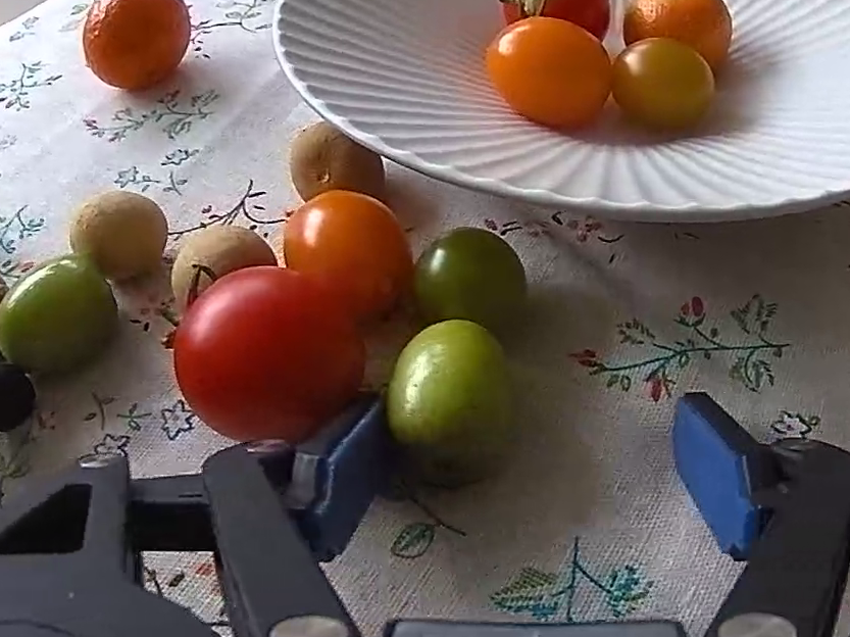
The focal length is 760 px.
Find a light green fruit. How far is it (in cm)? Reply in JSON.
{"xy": [453, 398], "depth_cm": 14.0}
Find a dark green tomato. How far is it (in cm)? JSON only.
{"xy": [468, 275], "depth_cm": 16.7}
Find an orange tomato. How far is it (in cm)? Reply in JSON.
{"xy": [345, 250], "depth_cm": 16.8}
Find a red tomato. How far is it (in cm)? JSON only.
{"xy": [266, 349], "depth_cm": 14.0}
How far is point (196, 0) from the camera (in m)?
0.310
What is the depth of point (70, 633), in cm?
4.9
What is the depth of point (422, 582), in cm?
13.6
